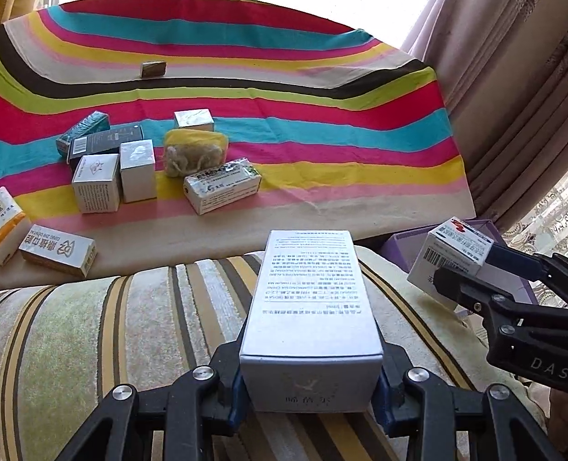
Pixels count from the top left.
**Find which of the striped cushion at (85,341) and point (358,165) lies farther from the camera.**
point (358,165)

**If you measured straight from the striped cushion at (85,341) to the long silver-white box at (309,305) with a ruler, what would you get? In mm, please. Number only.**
116

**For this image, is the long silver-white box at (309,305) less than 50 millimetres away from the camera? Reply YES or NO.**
NO.

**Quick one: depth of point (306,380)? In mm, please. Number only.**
78

